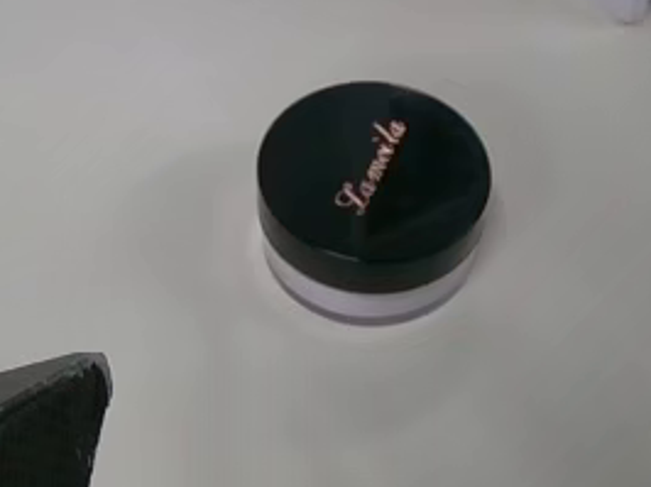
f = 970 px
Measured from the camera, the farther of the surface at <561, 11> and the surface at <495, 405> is the surface at <561, 11>.
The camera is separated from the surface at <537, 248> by 236 mm.
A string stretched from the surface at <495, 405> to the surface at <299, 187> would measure 64 mm.
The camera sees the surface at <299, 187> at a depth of 215 mm.
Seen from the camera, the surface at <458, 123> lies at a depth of 226 mm.
